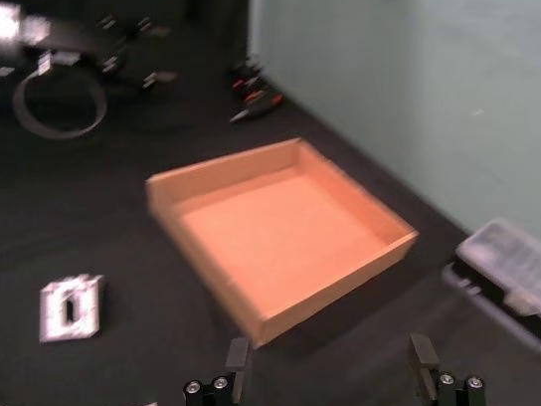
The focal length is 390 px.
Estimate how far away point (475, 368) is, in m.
0.356
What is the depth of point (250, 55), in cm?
120.1
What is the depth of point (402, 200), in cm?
53.3
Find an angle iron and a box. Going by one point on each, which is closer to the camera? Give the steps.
Angle iron: at (74, 306), depth ≈ 29.9 cm
Box: at (331, 291), depth ≈ 35.5 cm
Compare the depths: 29.9 < 35.5
Closer to the camera: angle iron
